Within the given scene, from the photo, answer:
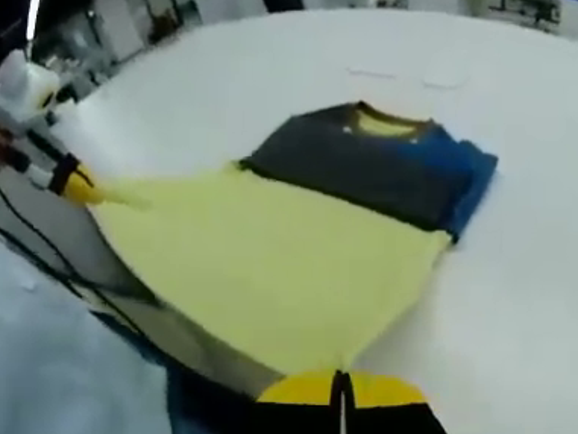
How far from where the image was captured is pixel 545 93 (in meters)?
0.439

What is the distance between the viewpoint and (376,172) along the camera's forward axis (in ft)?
1.244

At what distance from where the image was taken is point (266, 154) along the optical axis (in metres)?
0.468

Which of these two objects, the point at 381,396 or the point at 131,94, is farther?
the point at 131,94

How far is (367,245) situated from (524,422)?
0.219 metres

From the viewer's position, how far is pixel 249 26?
134.6cm

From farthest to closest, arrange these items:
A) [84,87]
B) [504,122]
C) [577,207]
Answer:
[84,87] → [504,122] → [577,207]

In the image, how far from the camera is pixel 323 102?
1.898 feet

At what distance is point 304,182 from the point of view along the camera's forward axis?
396 millimetres

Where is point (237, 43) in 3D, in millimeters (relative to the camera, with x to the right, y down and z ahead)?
(-227, -685, 1139)

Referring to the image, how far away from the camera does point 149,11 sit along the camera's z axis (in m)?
4.998

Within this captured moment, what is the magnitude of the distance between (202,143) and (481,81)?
0.560 metres

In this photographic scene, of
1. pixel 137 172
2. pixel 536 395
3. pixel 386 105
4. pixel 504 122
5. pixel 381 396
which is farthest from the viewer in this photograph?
pixel 137 172

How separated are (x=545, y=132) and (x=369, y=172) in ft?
0.993

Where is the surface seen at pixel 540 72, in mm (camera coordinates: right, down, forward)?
(538, -337, 497)

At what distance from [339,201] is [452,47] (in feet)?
1.984

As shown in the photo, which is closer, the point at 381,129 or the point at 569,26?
the point at 381,129

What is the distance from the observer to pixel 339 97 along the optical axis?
57.4 cm

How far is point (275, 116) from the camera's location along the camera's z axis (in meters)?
0.588

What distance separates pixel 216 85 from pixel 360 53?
0.393m

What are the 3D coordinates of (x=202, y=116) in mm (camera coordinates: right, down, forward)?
(-203, -230, 698)

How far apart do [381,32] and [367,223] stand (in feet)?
2.539

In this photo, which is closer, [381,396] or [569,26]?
[381,396]
